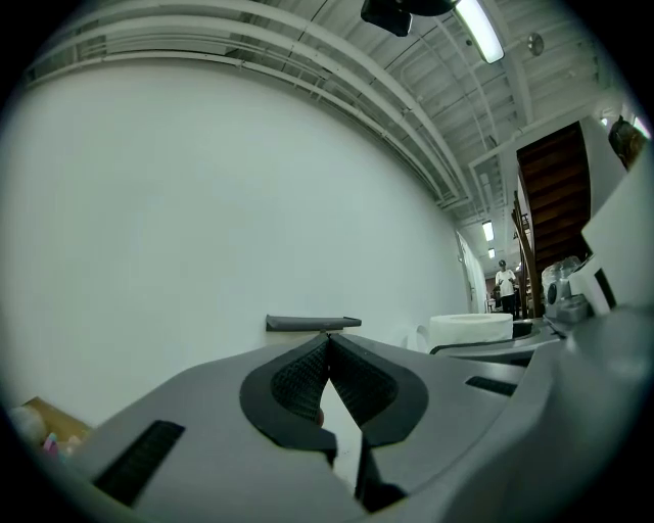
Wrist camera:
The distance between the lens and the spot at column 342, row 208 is 74.2 cm.
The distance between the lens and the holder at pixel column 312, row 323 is 40.2 cm.
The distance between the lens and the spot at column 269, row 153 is 58.7 cm.
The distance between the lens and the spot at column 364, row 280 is 69.3 cm.
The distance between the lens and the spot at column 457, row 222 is 276.4 cm.
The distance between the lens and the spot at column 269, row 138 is 60.8 cm.
